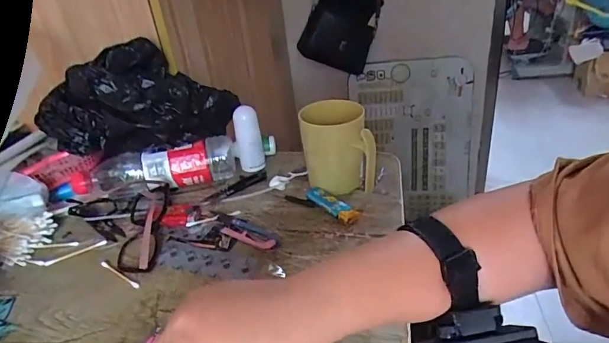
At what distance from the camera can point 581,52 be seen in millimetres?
2302

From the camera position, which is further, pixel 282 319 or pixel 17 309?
pixel 17 309

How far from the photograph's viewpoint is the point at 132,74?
564mm

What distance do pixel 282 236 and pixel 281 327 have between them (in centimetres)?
27.3

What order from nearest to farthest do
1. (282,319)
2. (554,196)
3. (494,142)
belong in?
(282,319) → (554,196) → (494,142)

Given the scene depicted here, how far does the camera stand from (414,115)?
145.4 centimetres

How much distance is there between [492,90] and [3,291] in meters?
1.752

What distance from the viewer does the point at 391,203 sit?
55.0 cm

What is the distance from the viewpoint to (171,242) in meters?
0.509

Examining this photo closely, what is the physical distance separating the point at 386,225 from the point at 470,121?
1121 mm

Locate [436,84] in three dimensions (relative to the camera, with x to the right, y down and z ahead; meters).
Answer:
(0.438, -0.289, 1.422)

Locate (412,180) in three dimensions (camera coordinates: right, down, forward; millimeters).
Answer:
(385, 33, 1530)

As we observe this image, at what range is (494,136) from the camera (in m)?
2.138

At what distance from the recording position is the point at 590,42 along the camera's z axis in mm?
2322

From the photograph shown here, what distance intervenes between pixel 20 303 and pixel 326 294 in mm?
383

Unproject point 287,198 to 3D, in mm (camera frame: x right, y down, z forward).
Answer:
(-23, 36, 575)

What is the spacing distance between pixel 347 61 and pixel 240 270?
108.7 centimetres

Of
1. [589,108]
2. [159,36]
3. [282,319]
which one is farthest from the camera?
[589,108]

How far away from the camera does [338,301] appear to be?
246 mm

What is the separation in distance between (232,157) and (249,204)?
10.2 cm

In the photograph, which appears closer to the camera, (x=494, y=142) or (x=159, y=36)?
(x=159, y=36)

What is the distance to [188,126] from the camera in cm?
60.5

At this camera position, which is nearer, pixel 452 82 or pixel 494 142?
pixel 452 82
